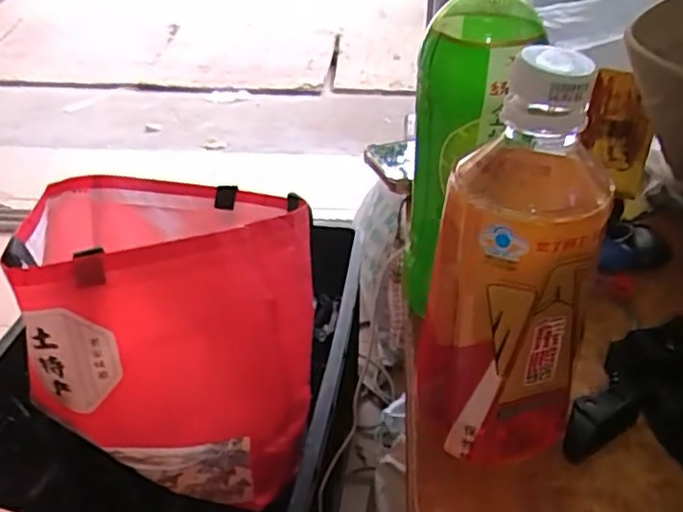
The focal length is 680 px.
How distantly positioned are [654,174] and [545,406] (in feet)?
0.944

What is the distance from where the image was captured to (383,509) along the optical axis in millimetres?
806

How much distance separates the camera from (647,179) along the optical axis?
1.703 feet

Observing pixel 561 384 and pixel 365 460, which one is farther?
pixel 365 460

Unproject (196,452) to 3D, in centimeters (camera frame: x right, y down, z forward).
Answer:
(-14.3, 19.2, 66.6)

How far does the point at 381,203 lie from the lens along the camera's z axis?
1.219m

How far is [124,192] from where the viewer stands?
73.2 centimetres

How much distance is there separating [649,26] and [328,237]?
0.651 m

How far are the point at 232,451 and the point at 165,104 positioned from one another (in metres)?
1.924

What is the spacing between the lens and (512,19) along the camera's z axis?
0.342 m

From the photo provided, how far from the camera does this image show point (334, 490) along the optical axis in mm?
1010

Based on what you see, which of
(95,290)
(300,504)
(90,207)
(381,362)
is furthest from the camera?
(381,362)

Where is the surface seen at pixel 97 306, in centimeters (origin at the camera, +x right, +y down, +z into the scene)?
(-21.1, 4.3, 58.6)

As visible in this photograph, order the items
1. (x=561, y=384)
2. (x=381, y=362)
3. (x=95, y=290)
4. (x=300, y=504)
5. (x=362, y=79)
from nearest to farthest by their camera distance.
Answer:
1. (x=561, y=384)
2. (x=95, y=290)
3. (x=300, y=504)
4. (x=381, y=362)
5. (x=362, y=79)

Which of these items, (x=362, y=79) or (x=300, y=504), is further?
(x=362, y=79)

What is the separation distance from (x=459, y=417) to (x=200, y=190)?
0.573m

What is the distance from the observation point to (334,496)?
1.009 m

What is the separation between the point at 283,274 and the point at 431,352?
0.377m

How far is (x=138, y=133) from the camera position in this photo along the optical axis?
207.6 cm

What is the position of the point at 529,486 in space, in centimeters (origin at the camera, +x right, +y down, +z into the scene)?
(8.7, 10.6, 31.3)

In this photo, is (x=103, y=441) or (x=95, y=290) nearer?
(x=95, y=290)

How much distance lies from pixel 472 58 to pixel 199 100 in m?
2.188

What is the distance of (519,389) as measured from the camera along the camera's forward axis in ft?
0.961
